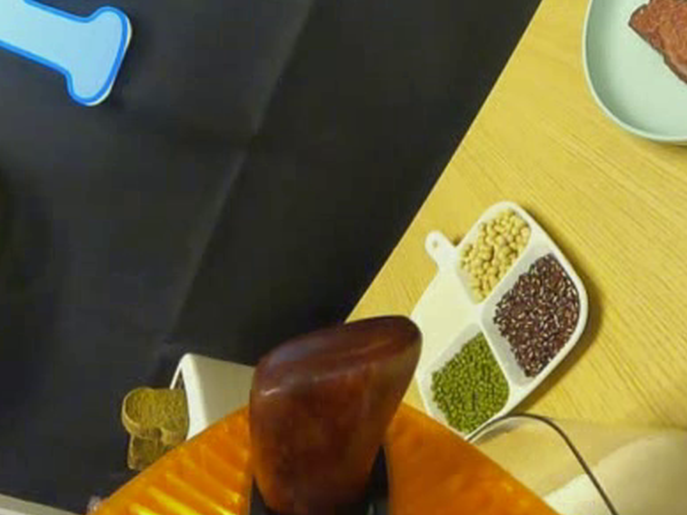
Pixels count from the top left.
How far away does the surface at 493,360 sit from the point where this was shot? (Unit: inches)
roughly 14.4 in
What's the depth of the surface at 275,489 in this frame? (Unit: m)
roughly 0.100 m
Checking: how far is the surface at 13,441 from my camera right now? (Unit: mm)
roughly 735 mm
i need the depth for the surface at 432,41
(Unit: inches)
roughly 20.4 in
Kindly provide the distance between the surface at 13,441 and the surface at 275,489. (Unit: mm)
roughly 850 mm
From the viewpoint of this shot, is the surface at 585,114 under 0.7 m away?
yes
